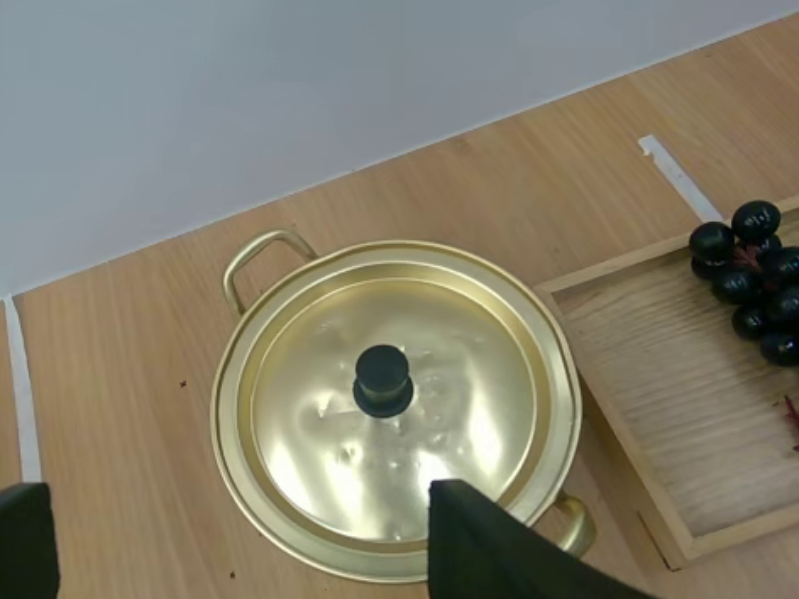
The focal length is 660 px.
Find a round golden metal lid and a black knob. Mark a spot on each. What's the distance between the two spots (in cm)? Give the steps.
Round golden metal lid: at (334, 440), depth: about 29.9 cm
Black knob: at (383, 371), depth: about 28.2 cm
Gap in the image plane: about 3.8 cm
Depth gap = 29.9 - 28.2 = 1.7 cm
Total distance = sqrt(gap in the image plane^2 + depth gap^2) = sqrt(3.8^2 + 1.7^2) = 4.2 cm
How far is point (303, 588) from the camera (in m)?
0.342
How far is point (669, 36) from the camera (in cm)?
45.2
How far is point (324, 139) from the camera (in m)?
0.435
